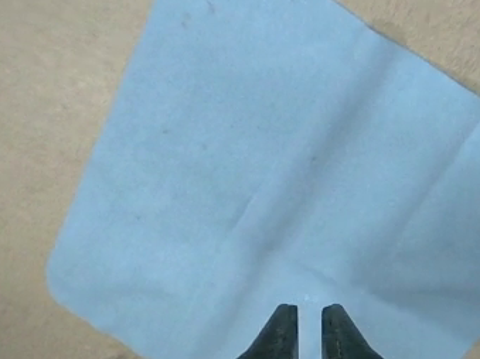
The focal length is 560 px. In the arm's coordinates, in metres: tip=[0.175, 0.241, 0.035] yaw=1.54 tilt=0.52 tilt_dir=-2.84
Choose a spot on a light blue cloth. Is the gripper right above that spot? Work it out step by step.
Light blue cloth: at (283, 157)
Where the gripper would land: (326, 272)
Error right in the image ≈ -0.013 m
Error up in the image ≈ 0.036 m
Image right, in the arm's axes = (cos(yaw), sin(yaw)) = (cos(1.54), sin(1.54)) = (0.031, 1.000)
Image up, in the arm's axes = (-sin(yaw), cos(yaw)) = (-1.000, 0.031)
Move = error right × image right + error up × image up = -0.013 × (0.031, 1.000) + 0.036 × (-1.000, 0.031) = (-0.036, -0.012) m
Target = tip + move = (0.175, 0.241) + (-0.036, -0.012) = (0.139, 0.229) m
Distance to move = √((-0.036)² + (-0.012)²) = 0.038 m
Lined up (within 0.02 m)? 0.038 ≥ 0.02, so no
